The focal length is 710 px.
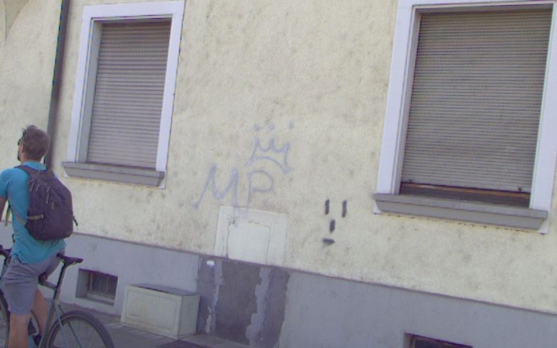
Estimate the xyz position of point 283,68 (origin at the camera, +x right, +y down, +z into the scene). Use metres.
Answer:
(0.03, -1.06, 7.54)

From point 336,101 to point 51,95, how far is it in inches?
152

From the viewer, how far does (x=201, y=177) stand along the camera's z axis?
7867mm

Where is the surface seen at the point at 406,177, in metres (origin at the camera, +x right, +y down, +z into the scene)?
(1.22, 0.04, 7.05)

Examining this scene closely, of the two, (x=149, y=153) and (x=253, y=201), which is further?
(x=149, y=153)

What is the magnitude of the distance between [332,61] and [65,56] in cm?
362

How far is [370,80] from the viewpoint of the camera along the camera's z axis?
710 centimetres

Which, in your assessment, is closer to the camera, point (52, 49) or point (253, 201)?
point (253, 201)

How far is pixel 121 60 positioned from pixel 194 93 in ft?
4.34

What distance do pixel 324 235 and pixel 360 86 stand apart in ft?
4.80

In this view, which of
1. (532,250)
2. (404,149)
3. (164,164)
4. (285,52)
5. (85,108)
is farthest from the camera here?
(85,108)

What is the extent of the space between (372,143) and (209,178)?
6.06 ft

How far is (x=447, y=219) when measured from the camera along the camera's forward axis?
661 cm

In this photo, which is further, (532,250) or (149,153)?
(149,153)

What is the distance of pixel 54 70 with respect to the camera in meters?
8.91

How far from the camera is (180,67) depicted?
26.5ft

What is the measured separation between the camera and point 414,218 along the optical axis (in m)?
6.81

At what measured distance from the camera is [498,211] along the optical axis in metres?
6.38

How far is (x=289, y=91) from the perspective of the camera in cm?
749

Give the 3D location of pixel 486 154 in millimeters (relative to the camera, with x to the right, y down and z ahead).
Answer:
(1889, -169, 6746)

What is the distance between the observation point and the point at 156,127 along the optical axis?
8366mm

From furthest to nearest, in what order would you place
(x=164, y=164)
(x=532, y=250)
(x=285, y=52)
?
1. (x=164, y=164)
2. (x=285, y=52)
3. (x=532, y=250)

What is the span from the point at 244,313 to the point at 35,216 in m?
3.12
